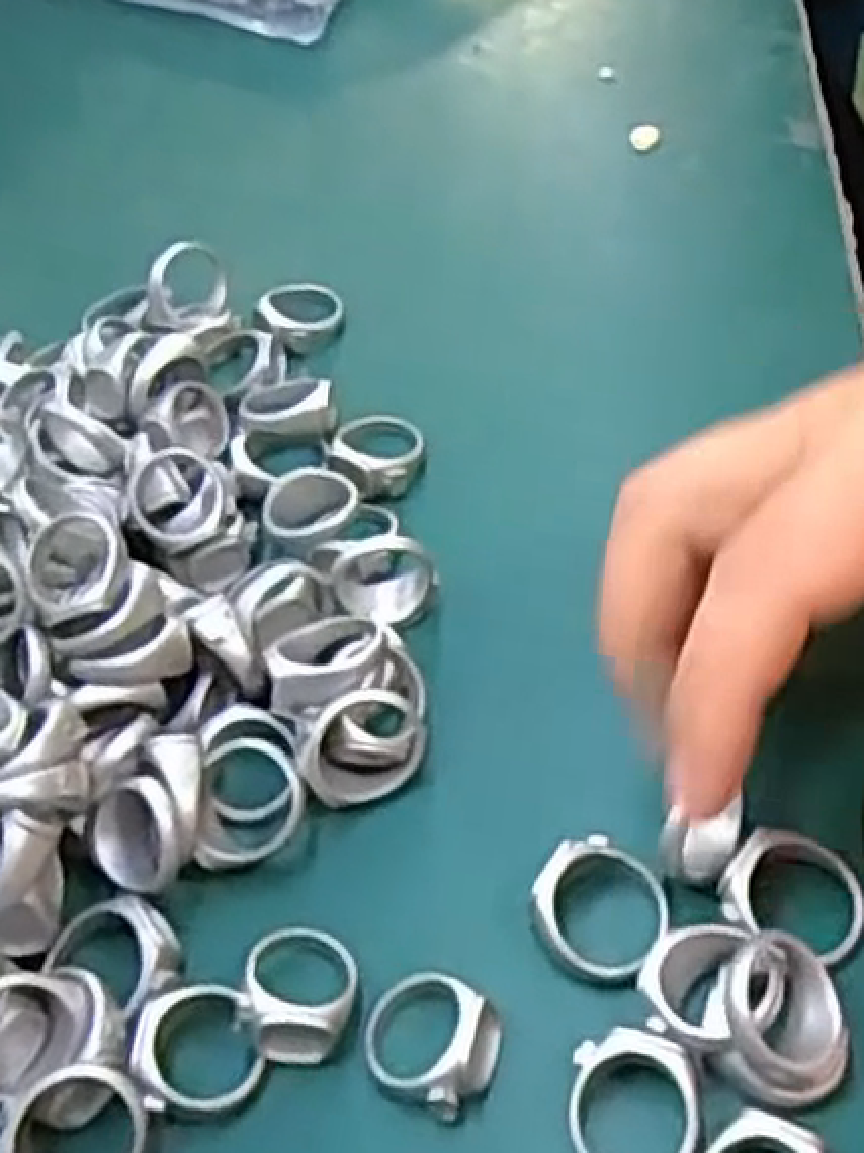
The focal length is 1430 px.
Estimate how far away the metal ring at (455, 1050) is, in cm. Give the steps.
Opposite edges: (442, 972), (443, 1122)
Real span ≈ 2.6 cm
Span in pixels = √((443 - 442)² + (1122 - 972)²) = 150 px
Distance from the camera = focal length × real span / span in pixels = 1430 × 2.6 / 150 = 24.8 cm
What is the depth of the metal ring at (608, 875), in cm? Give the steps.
Opposite edges: (538, 872), (656, 946)
Real span ≈ 2.6 cm
Span in pixels = √((656 - 538)² + (946 - 872)²) = 139 px
Distance from the camera = focal length × real span / span in pixels = 1430 × 2.6 / 139 = 26.7 cm
